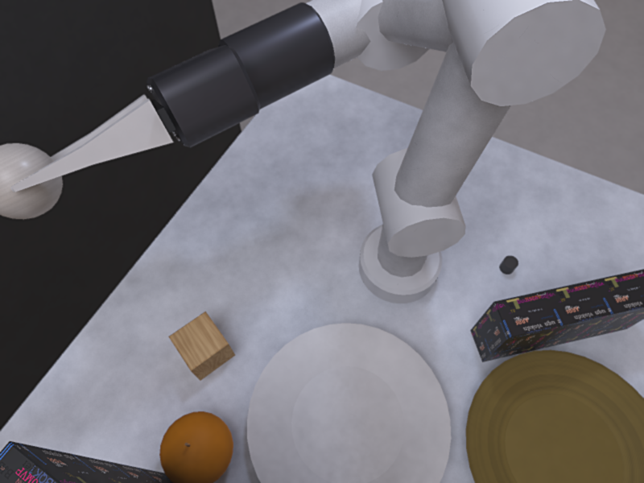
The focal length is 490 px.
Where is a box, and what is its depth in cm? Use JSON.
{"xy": [560, 315], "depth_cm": 47.5}
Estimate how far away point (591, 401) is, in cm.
51.9
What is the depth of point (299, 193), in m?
0.66
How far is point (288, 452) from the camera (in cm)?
49.7
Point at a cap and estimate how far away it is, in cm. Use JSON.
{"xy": [509, 265], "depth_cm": 58.4}
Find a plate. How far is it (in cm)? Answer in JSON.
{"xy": [348, 411], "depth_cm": 51.8}
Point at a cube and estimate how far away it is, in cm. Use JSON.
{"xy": [202, 346], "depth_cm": 51.1}
